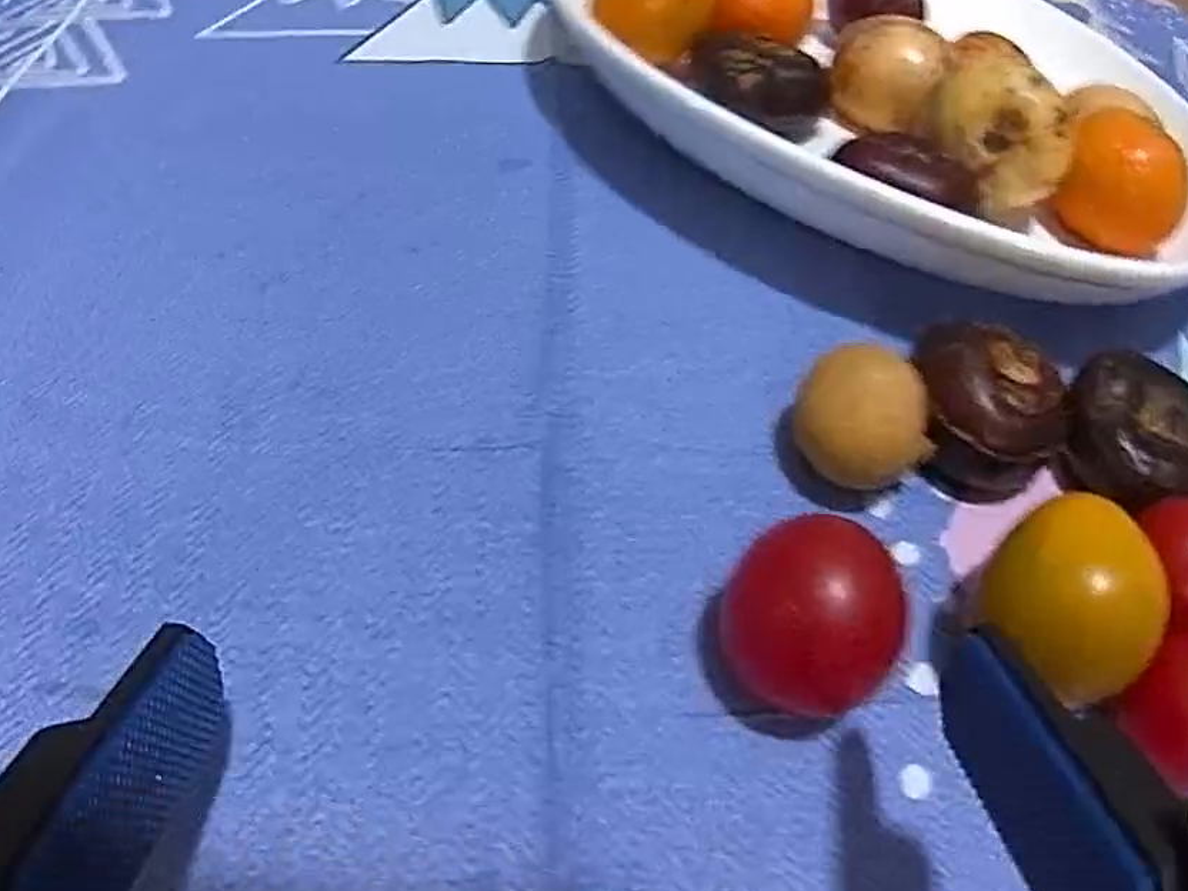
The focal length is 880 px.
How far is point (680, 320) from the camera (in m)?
0.199
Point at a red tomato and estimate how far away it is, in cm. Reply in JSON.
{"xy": [816, 598], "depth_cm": 12.4}
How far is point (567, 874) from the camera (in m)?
0.115
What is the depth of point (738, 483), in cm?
16.9
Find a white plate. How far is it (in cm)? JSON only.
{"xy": [831, 199], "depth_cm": 18.8}
